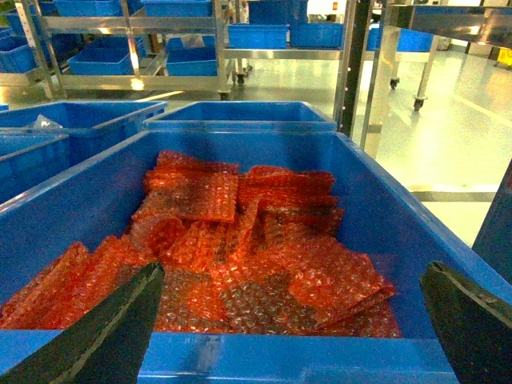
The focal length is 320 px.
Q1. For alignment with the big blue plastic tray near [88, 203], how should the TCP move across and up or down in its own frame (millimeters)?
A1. 206 mm to the left, then 114 mm down

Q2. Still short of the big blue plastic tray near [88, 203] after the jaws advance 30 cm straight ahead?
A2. no

